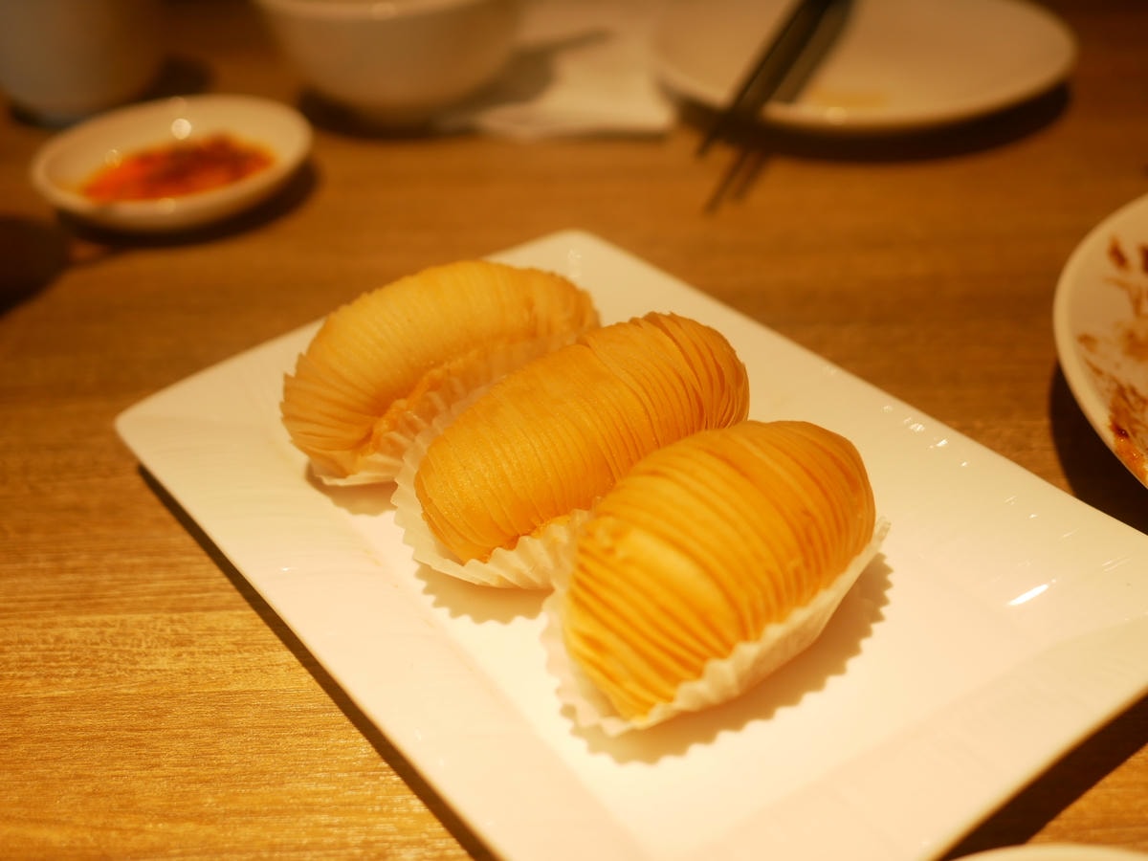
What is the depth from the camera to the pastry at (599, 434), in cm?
28.9
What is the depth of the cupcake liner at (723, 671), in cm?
26.2
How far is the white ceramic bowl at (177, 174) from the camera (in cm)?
45.1
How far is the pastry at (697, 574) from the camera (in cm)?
25.7
